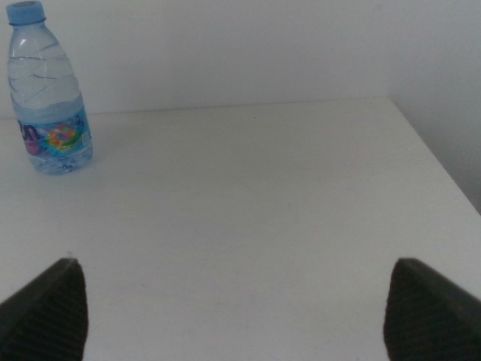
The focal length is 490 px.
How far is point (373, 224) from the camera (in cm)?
41.3
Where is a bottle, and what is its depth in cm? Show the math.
Location: (46, 93)
Endpoints: (19, 3), (67, 171)
Apparent size = √((67 − 19)² + (171 − 3)²) = 175 px
Real size ≈ 16.8 cm
Depth = focal length × real size ÷ apparent size = 490 × 16.8 ÷ 175 = 47.0 cm
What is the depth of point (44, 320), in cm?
9.4
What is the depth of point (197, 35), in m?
0.600
